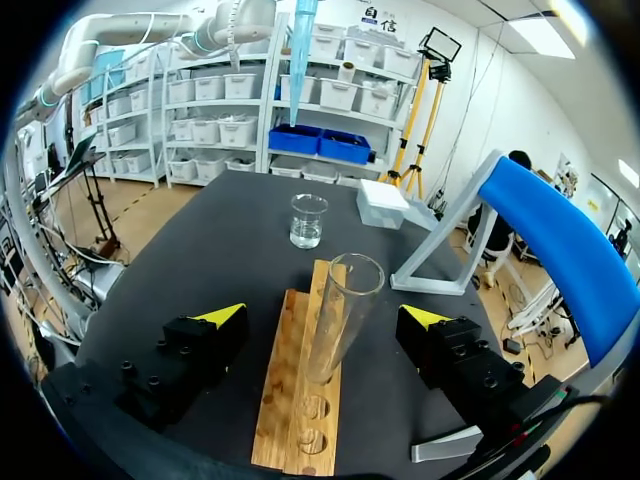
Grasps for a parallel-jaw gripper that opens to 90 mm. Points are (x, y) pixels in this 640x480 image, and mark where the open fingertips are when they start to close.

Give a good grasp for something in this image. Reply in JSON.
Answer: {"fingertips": [[284, 215], [330, 221]]}

